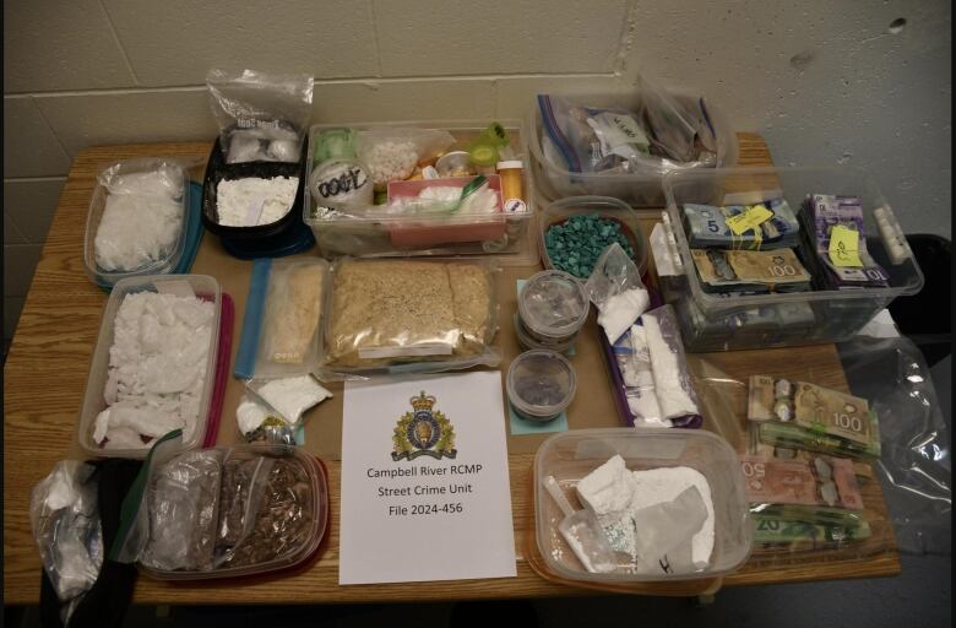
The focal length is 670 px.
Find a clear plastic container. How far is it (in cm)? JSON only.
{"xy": [792, 306], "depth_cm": 88.8}
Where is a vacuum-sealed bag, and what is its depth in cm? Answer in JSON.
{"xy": [409, 317], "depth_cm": 88.5}
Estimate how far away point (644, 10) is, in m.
0.944
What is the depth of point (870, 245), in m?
0.951
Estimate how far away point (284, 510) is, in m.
0.791
